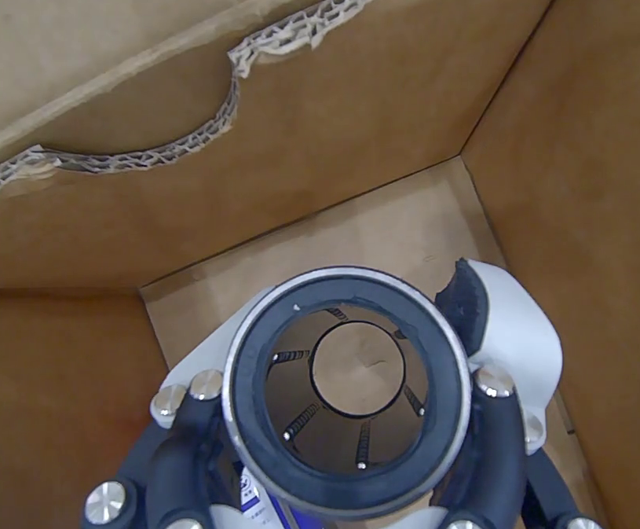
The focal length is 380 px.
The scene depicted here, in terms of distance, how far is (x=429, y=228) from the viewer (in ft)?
0.73

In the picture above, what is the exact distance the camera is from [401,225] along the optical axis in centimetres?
22.4

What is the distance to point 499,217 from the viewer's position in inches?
8.11

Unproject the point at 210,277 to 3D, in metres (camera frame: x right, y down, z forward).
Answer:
(-0.070, 0.009, 0.233)

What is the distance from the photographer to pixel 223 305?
9.08 inches

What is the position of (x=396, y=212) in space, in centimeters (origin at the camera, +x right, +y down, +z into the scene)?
(4.2, -3.0, 22.5)

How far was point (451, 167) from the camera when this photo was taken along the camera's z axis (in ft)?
0.73

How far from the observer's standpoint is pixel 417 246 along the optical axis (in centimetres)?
22.2

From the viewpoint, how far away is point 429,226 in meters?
0.22

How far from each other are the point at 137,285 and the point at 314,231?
111 millimetres

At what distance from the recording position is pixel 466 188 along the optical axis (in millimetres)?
222

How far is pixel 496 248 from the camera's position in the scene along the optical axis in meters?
0.22

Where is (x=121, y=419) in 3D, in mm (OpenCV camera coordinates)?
(-101, 78, 185)
